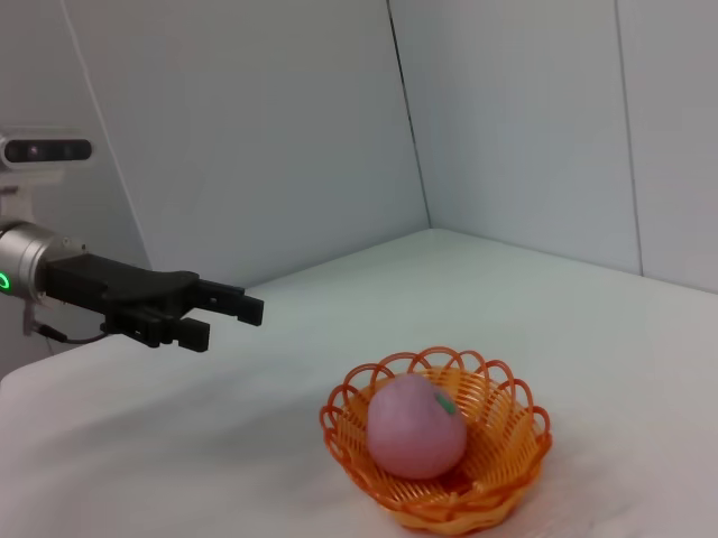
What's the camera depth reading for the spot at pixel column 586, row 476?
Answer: 39.3 cm
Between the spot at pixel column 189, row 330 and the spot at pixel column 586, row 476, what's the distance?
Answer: 25.6 cm
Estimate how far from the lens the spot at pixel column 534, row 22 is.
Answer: 68.6 cm
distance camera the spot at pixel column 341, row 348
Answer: 64.9 cm
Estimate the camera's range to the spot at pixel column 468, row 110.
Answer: 83.7 cm
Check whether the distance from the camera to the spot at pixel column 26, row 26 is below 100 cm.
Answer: yes
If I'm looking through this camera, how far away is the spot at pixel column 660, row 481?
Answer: 37.6 cm
